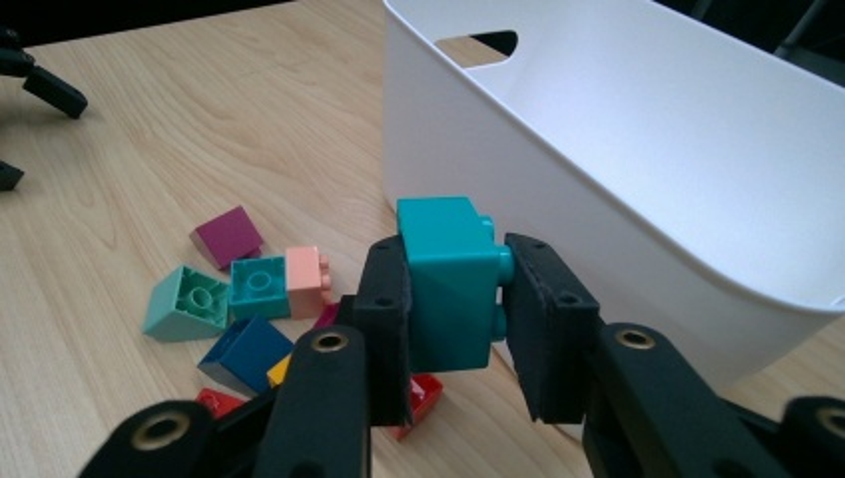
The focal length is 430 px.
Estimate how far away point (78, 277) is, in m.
0.26
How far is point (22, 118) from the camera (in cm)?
35.8
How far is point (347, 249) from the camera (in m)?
0.30
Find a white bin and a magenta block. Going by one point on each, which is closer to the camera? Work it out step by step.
White bin: at (640, 144), depth ≈ 30.9 cm
Magenta block: at (228, 239), depth ≈ 26.9 cm
Comparison: 26.9 < 30.9
Answer: magenta block
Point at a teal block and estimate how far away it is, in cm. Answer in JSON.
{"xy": [459, 263], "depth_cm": 9.2}
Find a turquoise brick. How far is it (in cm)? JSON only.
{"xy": [256, 289], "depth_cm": 24.7}
